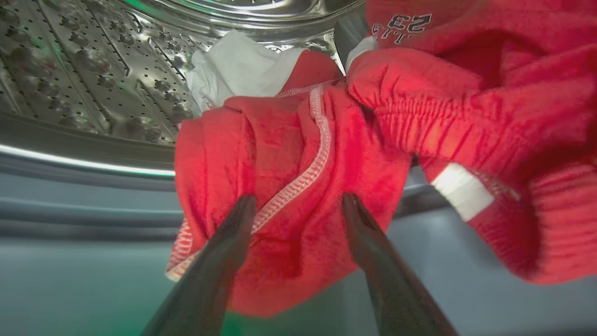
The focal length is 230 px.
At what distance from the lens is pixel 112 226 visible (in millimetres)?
104

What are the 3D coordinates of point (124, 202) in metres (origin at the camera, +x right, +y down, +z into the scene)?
(-0.087, 0.020, 0.112)

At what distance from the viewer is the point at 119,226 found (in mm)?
106

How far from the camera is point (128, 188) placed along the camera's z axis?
0.381 feet

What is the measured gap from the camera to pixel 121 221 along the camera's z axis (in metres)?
0.107

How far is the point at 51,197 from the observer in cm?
9.5

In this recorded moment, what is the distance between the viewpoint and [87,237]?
9.7 cm

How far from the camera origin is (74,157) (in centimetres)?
11.1

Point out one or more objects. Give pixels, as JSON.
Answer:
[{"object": "red clothes", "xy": [288, 154]}, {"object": "steel drum", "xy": [93, 70]}]

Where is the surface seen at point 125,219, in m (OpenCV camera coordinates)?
(-0.084, 0.027, 0.108)

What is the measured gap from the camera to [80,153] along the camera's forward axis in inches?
4.49
